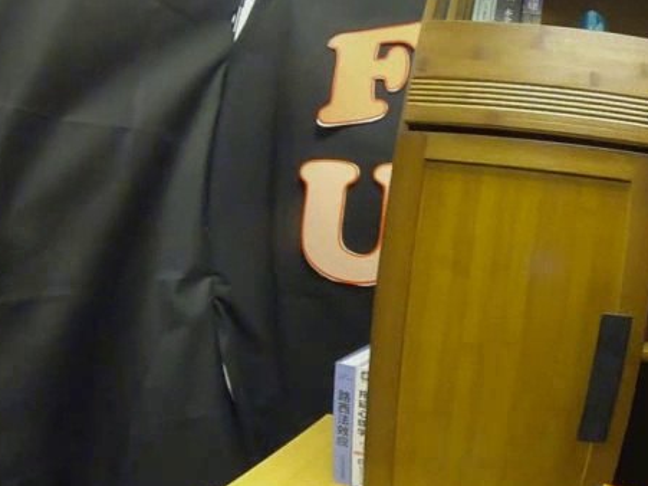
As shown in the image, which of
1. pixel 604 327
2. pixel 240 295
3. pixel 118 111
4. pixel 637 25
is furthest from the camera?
pixel 240 295

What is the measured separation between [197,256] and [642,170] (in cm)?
101.3

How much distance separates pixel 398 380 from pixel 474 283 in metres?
0.141

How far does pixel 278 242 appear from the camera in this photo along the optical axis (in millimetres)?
1170

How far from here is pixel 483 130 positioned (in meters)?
0.442

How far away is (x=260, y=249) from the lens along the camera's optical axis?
117.3 cm

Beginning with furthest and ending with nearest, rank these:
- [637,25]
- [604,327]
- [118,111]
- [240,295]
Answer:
[240,295], [118,111], [637,25], [604,327]

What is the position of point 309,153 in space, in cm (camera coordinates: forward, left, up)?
(114.9, 4.5, 25.3)

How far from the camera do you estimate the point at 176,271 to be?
3.601ft

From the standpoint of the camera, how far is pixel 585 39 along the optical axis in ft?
1.315

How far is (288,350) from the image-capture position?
3.832 feet

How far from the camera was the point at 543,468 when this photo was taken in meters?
0.396

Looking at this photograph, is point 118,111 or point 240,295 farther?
point 240,295

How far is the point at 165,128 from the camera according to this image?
104.5 centimetres

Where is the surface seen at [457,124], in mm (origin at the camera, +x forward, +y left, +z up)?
(448, -132, 141)

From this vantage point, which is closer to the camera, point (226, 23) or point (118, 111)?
point (118, 111)

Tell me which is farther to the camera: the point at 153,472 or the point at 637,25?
the point at 153,472

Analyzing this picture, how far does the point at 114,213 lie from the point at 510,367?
2.830 feet

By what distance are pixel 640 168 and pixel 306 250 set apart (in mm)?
856

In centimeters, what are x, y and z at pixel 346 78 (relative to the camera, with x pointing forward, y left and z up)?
(111.9, -3.4, 47.4)

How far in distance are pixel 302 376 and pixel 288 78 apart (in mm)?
880

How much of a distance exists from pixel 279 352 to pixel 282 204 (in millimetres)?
425

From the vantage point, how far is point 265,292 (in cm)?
117.1
